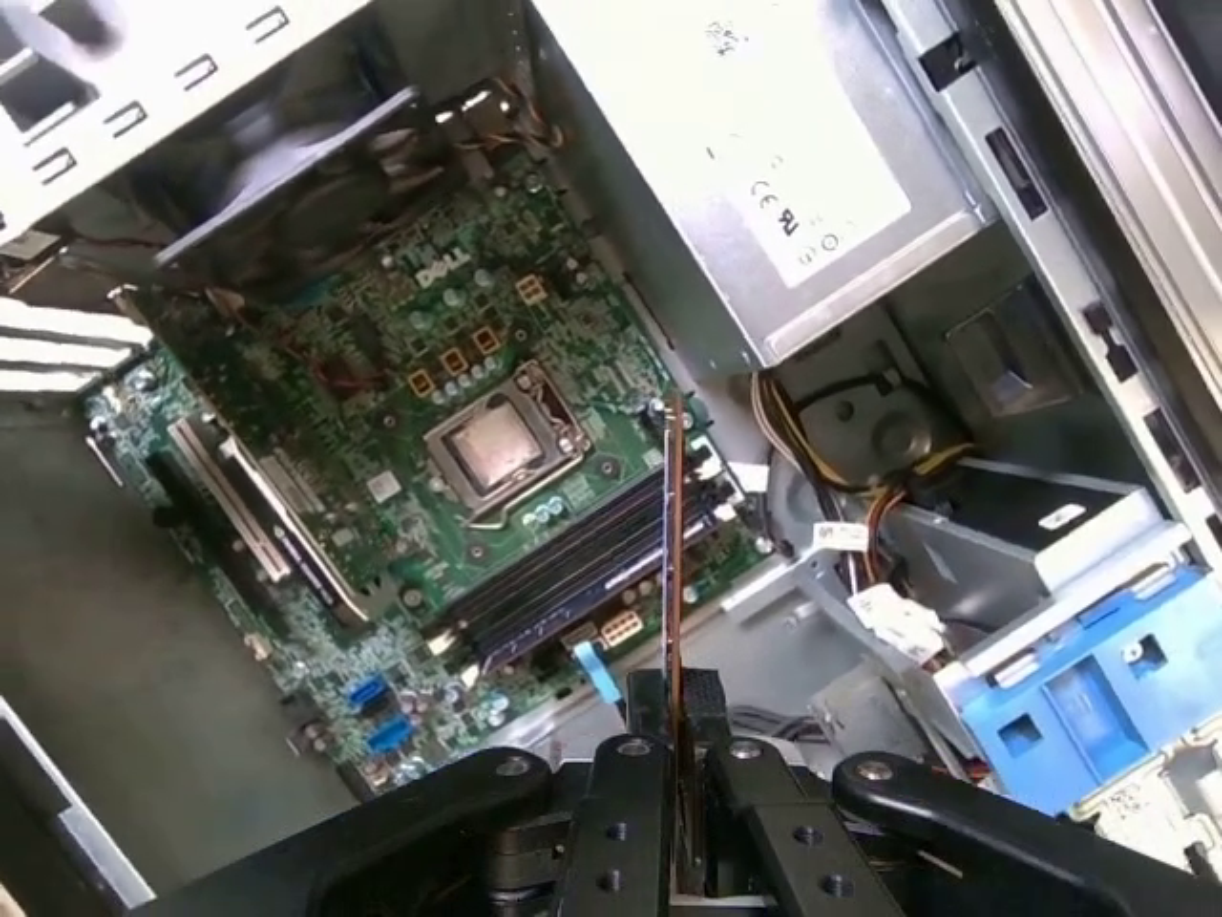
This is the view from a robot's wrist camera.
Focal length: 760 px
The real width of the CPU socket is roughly 0.066 m.
